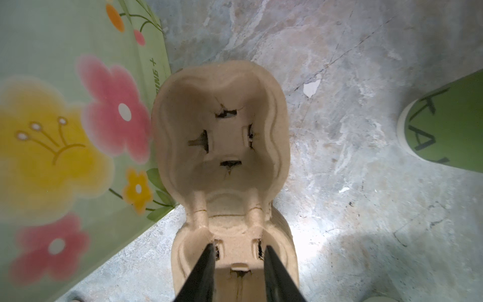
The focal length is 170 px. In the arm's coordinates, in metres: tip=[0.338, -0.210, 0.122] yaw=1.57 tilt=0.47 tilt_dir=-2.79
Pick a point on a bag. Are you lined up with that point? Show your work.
Bag: pixel (65, 130)
Where the gripper would land: (244, 224)
Error right in the image ≈ -0.076 m
Error up in the image ≈ 0.063 m
Image right, in the arm's axes = (cos(yaw), sin(yaw)) = (cos(1.57), sin(1.57)) = (0.001, 1.000)
Image up, in the arm's axes = (-sin(yaw), cos(yaw)) = (-1.000, 0.001)
Move = error right · image right + error up · image up = -0.076 · (0.001, 1.000) + 0.063 · (-1.000, 0.001) = (-0.063, -0.076) m
Target = tip + move = (0.338, -0.210) + (-0.063, -0.076) = (0.275, -0.286) m
Distance to move = √((-0.063)² + (-0.076)²) = 0.099 m
Lined up (within 0.02 m)? 0.099 ≥ 0.02, so no
